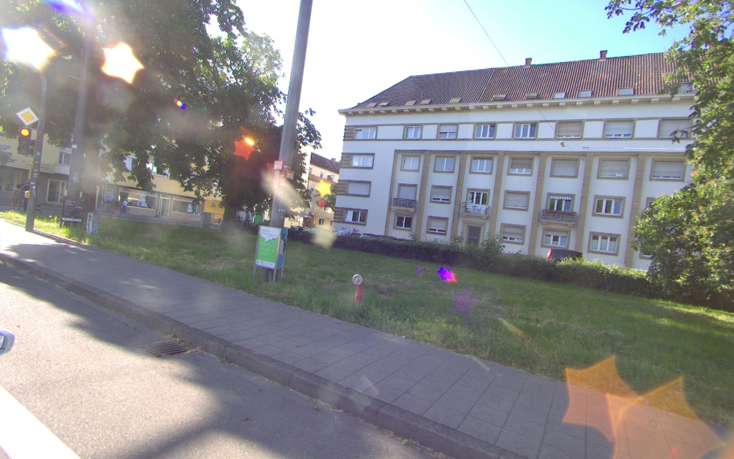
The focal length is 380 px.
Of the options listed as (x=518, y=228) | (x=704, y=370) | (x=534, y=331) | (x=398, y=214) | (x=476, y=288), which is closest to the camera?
(x=704, y=370)

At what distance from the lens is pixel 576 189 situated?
33359 millimetres

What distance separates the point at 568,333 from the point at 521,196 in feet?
103

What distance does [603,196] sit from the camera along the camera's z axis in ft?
106

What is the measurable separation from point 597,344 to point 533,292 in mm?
7620

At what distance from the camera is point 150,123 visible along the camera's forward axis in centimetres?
1804

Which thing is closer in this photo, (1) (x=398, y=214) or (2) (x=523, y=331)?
(2) (x=523, y=331)

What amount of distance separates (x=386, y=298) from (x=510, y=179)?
31.1 meters

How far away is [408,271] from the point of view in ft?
48.9

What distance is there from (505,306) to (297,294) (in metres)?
5.34

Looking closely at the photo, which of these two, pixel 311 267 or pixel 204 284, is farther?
pixel 311 267

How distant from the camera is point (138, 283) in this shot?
6.90 m

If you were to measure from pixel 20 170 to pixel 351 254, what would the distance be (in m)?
35.7

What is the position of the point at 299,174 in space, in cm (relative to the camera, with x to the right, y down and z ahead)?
(-368, -334, 2016)

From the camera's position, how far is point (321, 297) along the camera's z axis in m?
7.35

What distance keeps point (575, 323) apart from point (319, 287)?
5.55 m

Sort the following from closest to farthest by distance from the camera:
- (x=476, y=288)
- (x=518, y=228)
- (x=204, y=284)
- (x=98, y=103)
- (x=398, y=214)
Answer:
(x=204, y=284) → (x=476, y=288) → (x=98, y=103) → (x=518, y=228) → (x=398, y=214)

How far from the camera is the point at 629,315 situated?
10263 millimetres

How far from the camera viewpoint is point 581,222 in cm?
3259

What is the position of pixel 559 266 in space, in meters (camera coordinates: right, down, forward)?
(9.66, 1.27, 19.15)

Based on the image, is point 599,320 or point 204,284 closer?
point 204,284

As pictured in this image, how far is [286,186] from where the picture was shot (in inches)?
332

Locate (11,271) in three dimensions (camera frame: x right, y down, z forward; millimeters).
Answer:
(-6740, 563, 7112)
